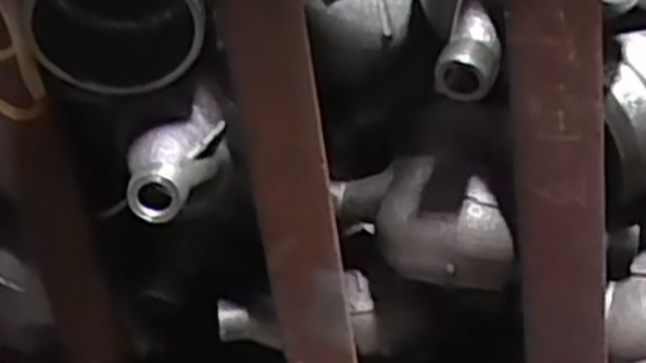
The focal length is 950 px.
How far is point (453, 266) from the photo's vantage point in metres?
0.45

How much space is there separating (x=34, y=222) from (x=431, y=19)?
0.24m

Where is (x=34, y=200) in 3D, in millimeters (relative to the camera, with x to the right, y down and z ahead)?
(-154, 10, 519)

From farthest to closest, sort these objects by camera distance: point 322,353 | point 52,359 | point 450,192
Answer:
point 52,359 → point 322,353 → point 450,192

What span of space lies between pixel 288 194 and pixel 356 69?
6.8cm

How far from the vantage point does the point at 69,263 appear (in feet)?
1.77

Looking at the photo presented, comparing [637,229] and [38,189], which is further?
[38,189]

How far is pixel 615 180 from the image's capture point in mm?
454

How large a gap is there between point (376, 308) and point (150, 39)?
18.0cm

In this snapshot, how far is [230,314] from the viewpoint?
0.52m

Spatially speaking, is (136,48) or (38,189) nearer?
(136,48)

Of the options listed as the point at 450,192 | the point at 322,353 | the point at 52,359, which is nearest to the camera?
the point at 450,192

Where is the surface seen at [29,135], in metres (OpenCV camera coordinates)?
(-0.149, -0.024, 0.495)

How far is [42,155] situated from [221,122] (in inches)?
4.27

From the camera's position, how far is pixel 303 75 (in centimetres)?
43.0

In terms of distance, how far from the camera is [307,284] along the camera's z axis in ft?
1.60

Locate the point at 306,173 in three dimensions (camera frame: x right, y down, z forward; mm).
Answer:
(-8, -4, 455)

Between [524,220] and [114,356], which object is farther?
[114,356]

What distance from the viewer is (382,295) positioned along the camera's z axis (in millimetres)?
501

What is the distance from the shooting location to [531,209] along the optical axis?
1.452 feet

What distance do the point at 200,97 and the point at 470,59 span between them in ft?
0.45

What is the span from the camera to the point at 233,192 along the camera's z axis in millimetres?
484

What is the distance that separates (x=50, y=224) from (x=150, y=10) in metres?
0.15
